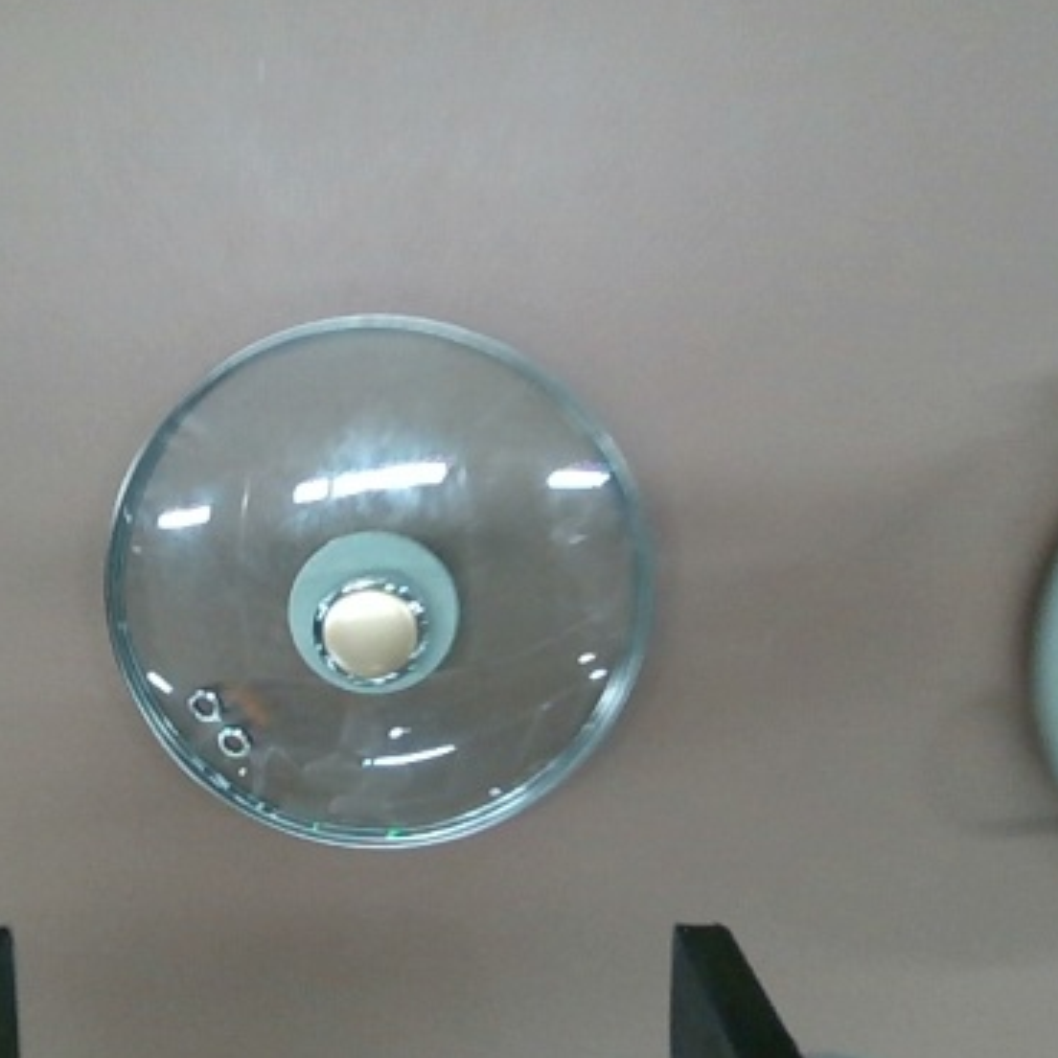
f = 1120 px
[INFO] depth reading for the lid seen at (380,547): 477 mm
[INFO] width of the lid seen at (380,547) in scene: 240 mm
